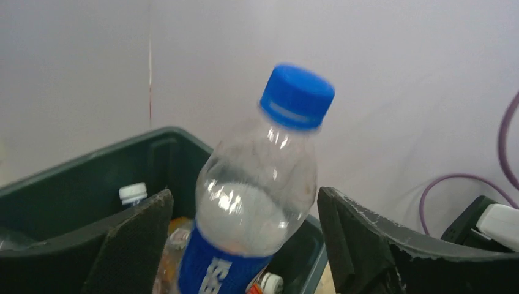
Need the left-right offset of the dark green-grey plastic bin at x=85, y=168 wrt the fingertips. Roughly 192 mm to the left for the dark green-grey plastic bin at x=85, y=168.
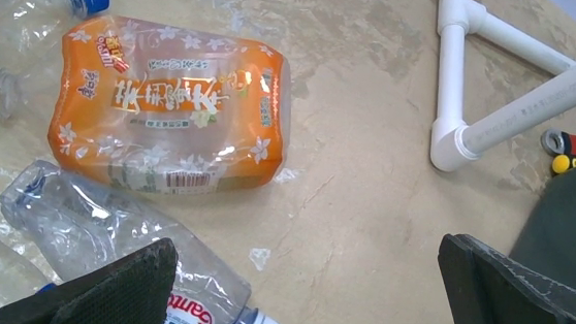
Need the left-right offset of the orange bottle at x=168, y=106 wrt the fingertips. Roughly 99 mm to the left for the orange bottle at x=168, y=106.
